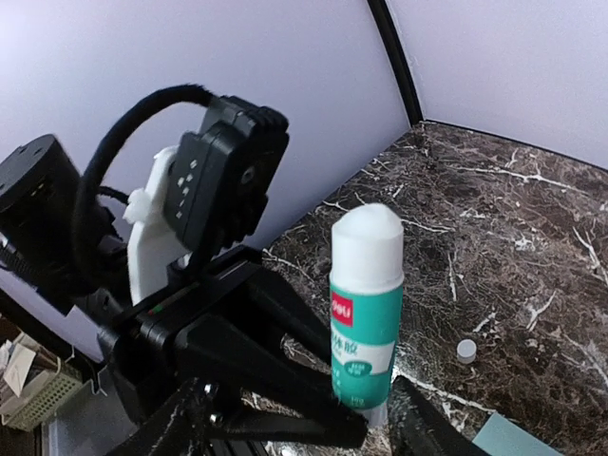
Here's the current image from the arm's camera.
Measured from the camera, the farther of the spot at (77, 72) and the spot at (378, 242) is the spot at (77, 72).
Measured from the camera, the farther of the spot at (390, 59) and the spot at (157, 143) is the spot at (390, 59).
Measured from the camera, the farther of the spot at (370, 228) and the spot at (167, 14) is the spot at (167, 14).
The spot at (198, 440) is at a depth of 8.4 cm.
